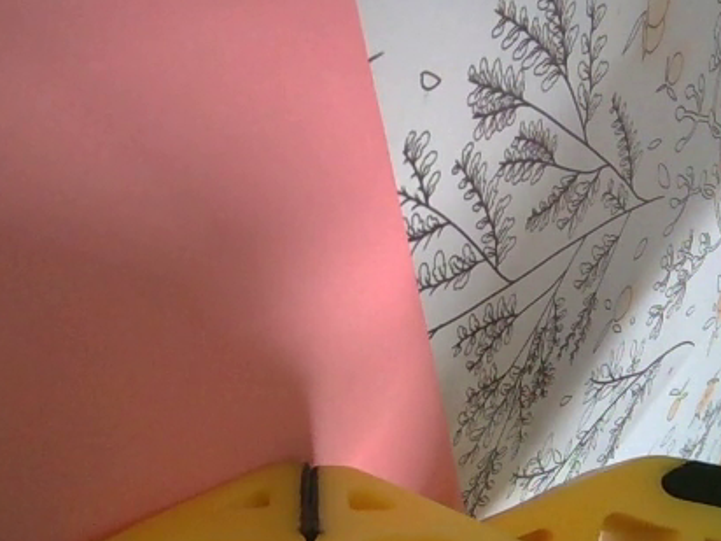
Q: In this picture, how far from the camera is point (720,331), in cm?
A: 25.4 centimetres
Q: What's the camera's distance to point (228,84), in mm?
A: 66 millimetres
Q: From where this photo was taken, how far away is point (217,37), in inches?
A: 2.5 inches
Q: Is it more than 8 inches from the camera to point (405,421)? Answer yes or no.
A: no
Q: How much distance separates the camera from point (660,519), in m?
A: 0.104 metres
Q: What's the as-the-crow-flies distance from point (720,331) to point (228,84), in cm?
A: 23.8 centimetres
